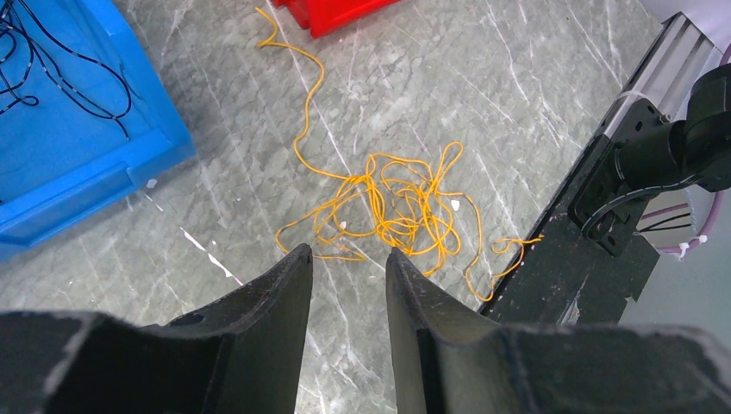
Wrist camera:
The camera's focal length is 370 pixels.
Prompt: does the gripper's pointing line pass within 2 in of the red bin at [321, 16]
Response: Yes.

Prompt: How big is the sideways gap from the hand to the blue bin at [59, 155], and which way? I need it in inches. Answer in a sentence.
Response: Laterally, the blue bin at [59, 155] lies away from the gripper tips by 8 in to the left.

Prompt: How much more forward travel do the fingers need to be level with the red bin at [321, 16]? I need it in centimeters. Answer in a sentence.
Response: The forward distance from the fingertips along the gripper's axis to the red bin at [321, 16] is 22 cm.

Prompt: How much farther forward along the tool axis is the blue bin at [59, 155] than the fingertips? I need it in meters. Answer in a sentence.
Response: The forward offset of the blue bin at [59, 155] from the gripper's fingertips along the approach axis is 0.10 m.

